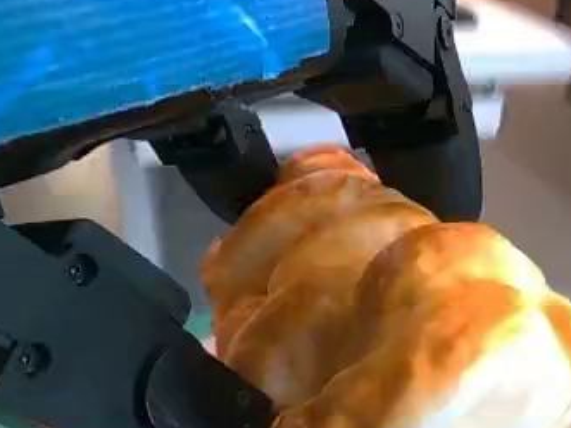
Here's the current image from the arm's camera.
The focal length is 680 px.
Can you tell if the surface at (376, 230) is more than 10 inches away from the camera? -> no
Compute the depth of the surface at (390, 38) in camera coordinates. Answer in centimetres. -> 11.1
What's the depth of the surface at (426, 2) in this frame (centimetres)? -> 12.2
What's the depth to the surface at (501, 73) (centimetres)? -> 89.9
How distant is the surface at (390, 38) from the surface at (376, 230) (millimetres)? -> 36
